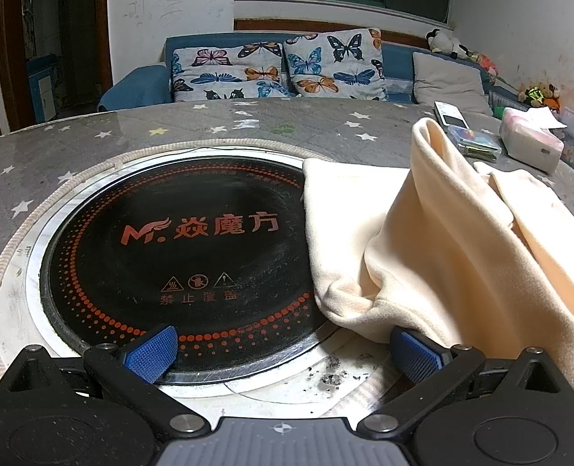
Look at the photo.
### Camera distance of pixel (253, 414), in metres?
About 0.125 metres.

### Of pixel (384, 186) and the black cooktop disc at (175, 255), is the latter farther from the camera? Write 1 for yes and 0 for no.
0

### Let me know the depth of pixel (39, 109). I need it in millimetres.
About 2290 millimetres.

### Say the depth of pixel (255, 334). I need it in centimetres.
About 16.1 centimetres.

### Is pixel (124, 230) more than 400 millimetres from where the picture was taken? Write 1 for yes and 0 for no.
0

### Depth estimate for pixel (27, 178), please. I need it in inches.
About 11.3 inches.

